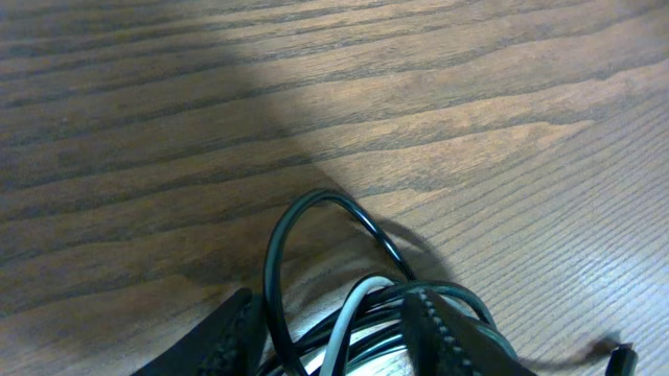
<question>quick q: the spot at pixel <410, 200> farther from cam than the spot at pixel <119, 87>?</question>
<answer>Yep.</answer>
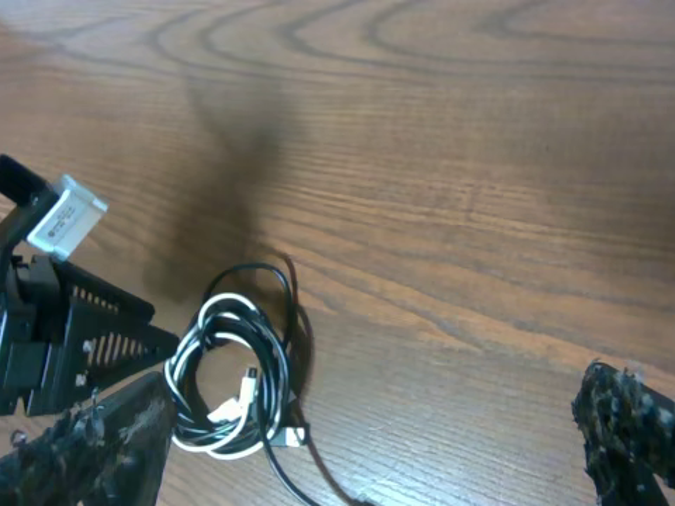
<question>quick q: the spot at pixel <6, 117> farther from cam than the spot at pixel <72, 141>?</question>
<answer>Yep.</answer>
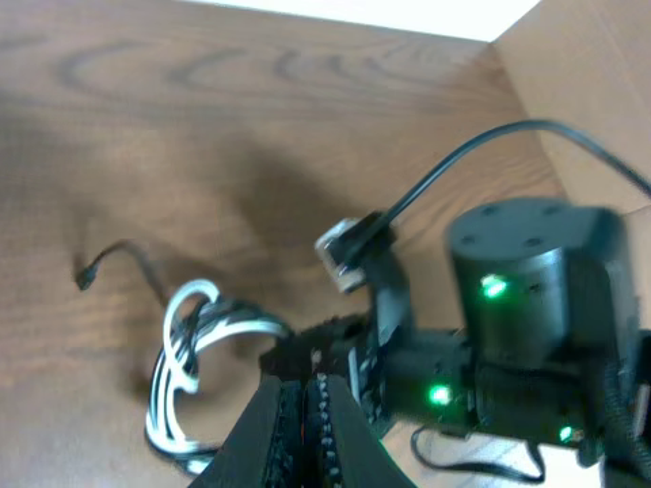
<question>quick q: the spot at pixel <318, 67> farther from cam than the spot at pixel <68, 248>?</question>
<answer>Yep.</answer>
